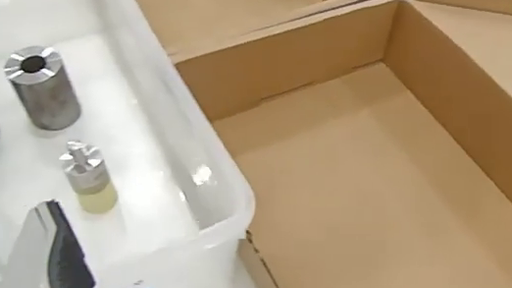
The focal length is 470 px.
In photo terms, if a rope tied to the steel cylinder at <40, 86> is pulled rightwards, does the steel cylinder at <40, 86> move toward the centre or away from the centre? Toward the centre.
Would a gripper entering from the right border of the photo reach the steel cylinder at <40, 86> sooner than one entering from the left border? No.
